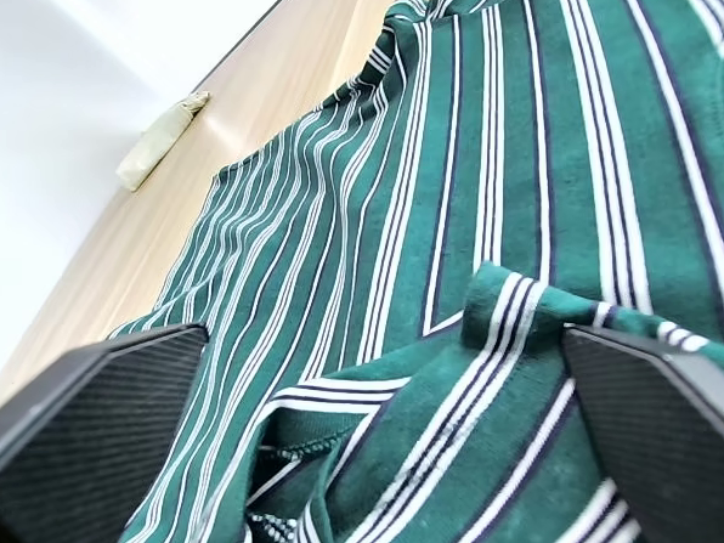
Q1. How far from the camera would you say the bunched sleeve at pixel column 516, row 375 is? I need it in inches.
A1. 3.8 inches

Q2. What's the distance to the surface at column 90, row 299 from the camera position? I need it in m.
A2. 0.476 meters

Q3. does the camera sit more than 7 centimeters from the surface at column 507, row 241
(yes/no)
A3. yes

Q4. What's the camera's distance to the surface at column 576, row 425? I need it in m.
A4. 0.086 meters

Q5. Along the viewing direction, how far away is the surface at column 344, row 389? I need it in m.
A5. 0.124 meters

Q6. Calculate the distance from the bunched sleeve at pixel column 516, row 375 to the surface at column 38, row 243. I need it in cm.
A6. 83.7 centimeters

